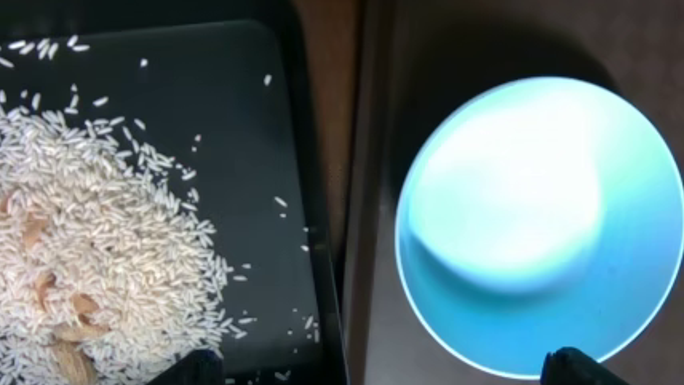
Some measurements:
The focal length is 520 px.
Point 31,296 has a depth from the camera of 9.3 in.
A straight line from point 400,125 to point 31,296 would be 7.1 in long.
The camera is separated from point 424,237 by 9.6 in.
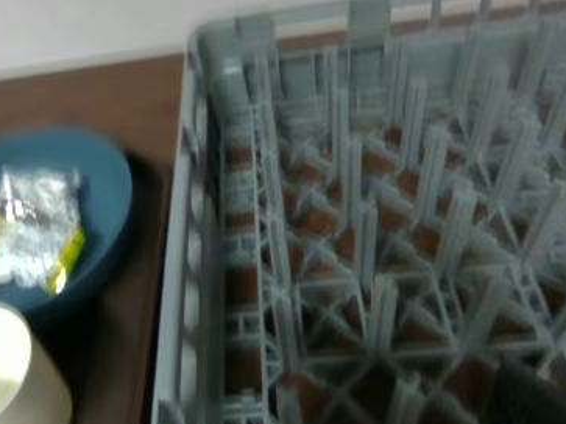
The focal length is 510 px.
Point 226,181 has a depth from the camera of 16.5 in.
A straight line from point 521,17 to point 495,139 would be 4.2 in long.
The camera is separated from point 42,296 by 14.1 in.
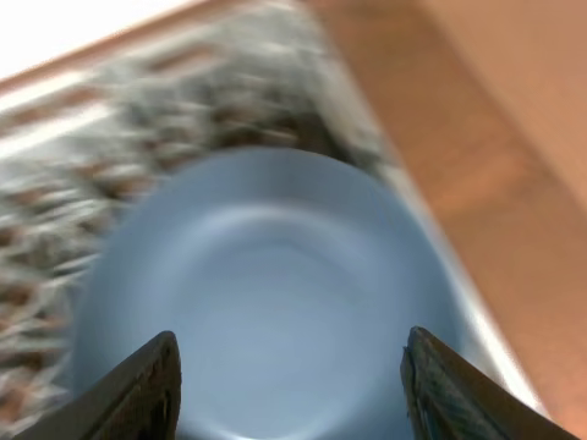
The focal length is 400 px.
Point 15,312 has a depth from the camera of 12.8 in.
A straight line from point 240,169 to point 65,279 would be 7.6 in long.
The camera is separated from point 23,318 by 12.7 in.
